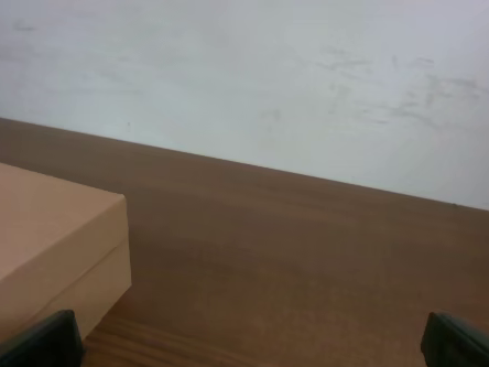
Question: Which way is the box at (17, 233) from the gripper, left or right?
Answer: left

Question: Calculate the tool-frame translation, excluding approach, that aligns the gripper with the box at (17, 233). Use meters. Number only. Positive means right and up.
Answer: [-0.156, -0.046]

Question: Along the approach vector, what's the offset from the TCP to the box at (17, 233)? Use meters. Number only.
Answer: 0.128

